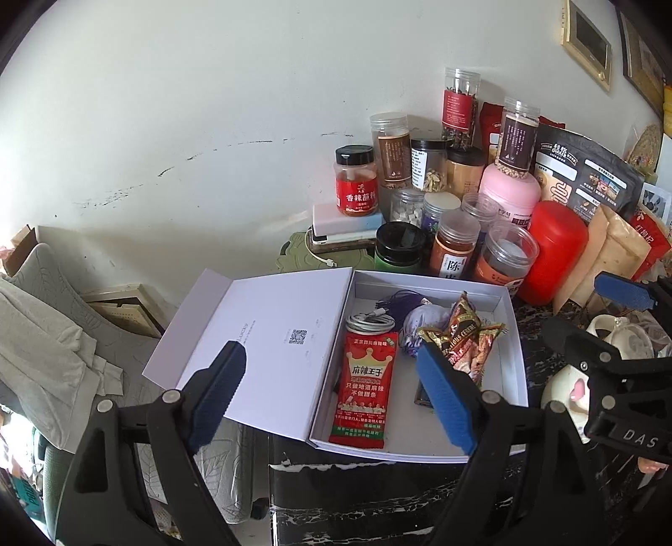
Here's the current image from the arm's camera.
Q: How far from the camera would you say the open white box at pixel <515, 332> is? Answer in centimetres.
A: 25.8
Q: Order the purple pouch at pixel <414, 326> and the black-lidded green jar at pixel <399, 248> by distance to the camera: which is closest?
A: purple pouch
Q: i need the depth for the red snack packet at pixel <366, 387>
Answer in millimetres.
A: 262
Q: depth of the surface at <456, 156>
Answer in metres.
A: 0.352
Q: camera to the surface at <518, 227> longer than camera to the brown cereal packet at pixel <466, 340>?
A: Yes
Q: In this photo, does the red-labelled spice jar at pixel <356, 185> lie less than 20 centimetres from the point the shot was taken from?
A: No
